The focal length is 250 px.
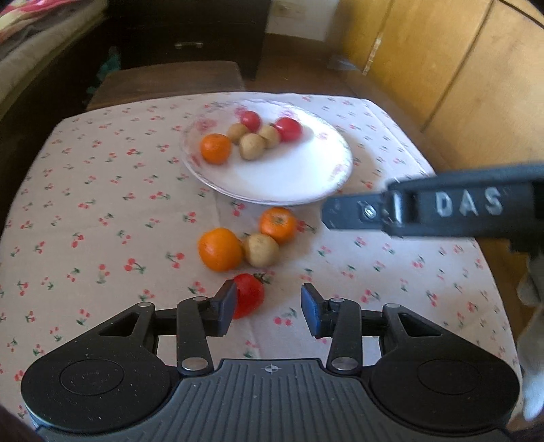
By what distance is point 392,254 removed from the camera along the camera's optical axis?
24.6 cm

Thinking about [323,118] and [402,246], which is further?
[323,118]

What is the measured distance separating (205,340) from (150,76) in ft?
1.619

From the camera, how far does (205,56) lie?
764mm

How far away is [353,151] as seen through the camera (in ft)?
1.087

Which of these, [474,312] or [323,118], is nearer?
[474,312]

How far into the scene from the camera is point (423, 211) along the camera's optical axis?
7.0 centimetres

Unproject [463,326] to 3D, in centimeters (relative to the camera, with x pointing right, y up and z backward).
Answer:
(21.2, -10.6, -20.8)

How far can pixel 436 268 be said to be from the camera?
0.246 metres

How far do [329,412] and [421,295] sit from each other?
0.231m

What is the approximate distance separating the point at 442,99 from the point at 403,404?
891 millimetres

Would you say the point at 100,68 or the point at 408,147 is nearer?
the point at 408,147

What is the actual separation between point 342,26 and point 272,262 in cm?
133.4

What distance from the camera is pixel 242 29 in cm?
70.2

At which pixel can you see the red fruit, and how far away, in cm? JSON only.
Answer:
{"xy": [250, 296], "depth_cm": 17.9}

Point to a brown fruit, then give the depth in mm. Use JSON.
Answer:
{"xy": [262, 250], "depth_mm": 199}

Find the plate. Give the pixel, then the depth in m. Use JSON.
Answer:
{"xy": [289, 184], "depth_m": 0.267}

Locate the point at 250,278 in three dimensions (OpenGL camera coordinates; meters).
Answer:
(-0.015, -0.035, -0.184)

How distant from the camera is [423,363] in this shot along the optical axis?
54 mm

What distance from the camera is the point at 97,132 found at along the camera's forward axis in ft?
0.915
